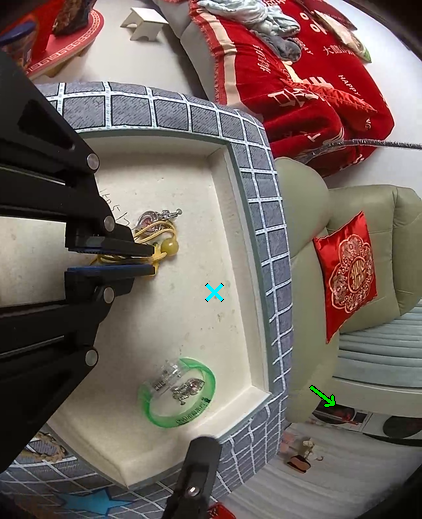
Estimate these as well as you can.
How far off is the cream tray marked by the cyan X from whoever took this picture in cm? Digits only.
18.5
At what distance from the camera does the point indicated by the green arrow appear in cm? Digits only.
100.7
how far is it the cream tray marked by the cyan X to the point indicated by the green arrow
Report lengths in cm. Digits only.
172.5
